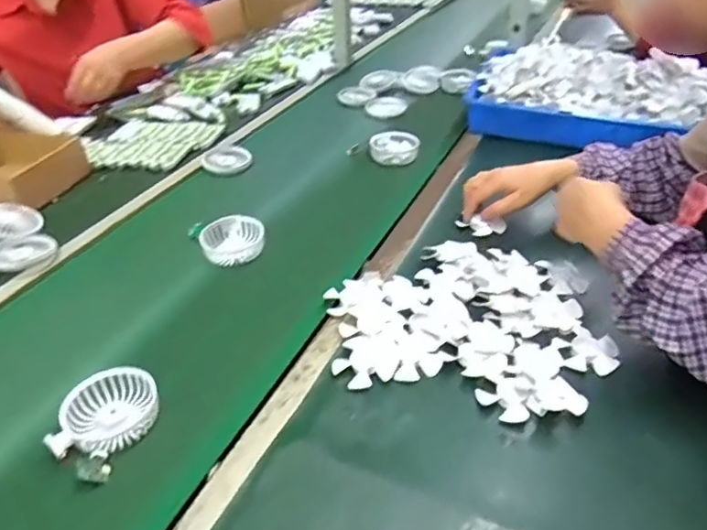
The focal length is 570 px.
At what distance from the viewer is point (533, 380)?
59.3cm

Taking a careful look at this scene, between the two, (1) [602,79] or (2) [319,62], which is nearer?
(1) [602,79]

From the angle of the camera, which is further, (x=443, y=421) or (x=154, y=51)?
(x=154, y=51)

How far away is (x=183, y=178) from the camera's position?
100.9 centimetres

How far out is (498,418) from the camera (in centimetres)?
56.9

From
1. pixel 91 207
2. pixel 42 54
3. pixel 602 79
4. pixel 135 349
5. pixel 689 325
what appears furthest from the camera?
pixel 42 54

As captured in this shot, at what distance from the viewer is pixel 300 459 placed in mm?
526

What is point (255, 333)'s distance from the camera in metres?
0.832

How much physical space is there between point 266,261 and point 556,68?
72.3 cm

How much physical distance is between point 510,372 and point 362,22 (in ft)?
4.760

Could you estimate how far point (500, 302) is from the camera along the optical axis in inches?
27.02

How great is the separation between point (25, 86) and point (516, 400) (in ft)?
4.091

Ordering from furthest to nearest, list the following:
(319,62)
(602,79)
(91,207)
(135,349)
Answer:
(319,62), (602,79), (91,207), (135,349)

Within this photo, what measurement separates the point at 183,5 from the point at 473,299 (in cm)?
95.5

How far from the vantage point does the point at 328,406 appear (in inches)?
22.82

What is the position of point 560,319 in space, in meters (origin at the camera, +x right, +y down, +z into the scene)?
(0.242, 0.063, 0.664)

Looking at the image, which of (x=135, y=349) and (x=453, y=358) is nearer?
(x=453, y=358)

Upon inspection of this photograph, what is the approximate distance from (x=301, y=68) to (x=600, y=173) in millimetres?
855

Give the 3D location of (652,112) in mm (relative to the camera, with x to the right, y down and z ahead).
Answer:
(546, -279, 1024)

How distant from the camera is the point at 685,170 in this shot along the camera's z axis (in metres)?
0.801

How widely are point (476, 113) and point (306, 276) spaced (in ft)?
1.680

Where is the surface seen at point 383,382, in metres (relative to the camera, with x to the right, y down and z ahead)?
(0.032, 0.124, 0.603)

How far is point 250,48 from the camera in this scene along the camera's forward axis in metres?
1.525
